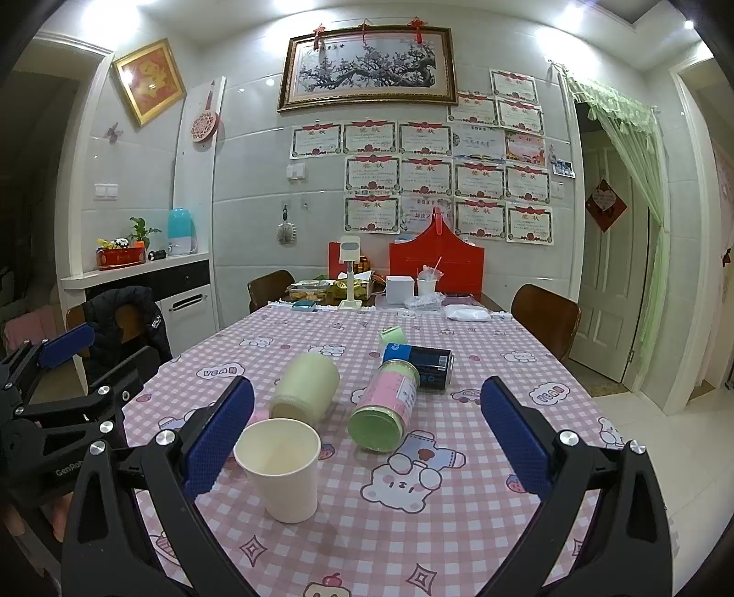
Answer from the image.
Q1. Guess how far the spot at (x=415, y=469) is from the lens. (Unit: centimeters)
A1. around 27.6 centimeters

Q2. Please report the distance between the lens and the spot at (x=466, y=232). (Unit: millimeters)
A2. around 1319 millimeters

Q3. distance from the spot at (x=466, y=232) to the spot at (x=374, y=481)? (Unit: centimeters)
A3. around 128.0 centimeters

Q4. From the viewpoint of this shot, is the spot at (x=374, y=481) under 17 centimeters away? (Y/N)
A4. N

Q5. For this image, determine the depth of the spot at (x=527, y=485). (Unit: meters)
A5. around 0.065 meters

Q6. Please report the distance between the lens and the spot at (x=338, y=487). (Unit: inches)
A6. around 9.8 inches

